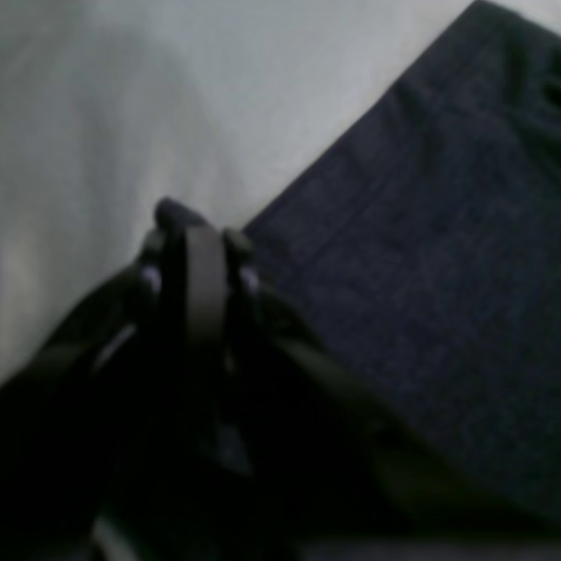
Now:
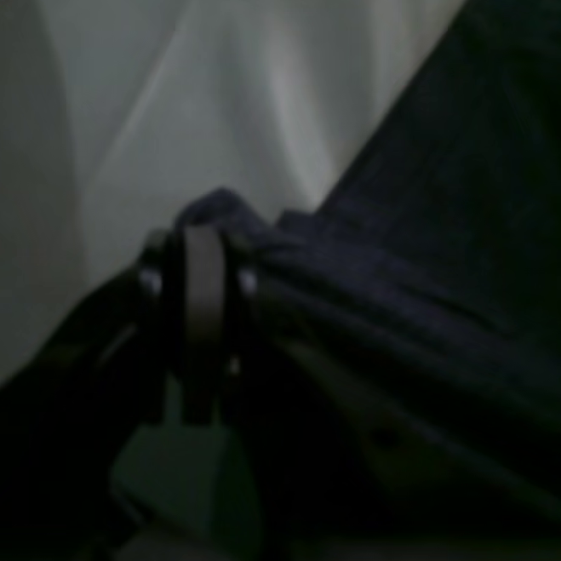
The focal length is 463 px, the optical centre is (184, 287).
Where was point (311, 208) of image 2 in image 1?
hidden
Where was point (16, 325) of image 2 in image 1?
out of view
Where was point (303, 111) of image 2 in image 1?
[28, 298]
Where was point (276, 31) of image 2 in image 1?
[20, 194]
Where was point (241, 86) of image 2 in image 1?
out of view
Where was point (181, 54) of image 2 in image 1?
out of view
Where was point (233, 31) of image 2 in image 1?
out of view
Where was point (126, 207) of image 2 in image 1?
out of view
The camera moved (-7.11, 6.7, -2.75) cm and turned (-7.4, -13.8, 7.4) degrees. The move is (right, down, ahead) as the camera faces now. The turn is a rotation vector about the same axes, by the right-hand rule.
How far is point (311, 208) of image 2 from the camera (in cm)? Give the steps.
Match in image 1: hidden, so can't triangulate
Depth ≈ 20.6 cm
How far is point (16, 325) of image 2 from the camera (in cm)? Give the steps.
Match in image 1: out of view, so can't triangulate
Depth ≈ 21.2 cm
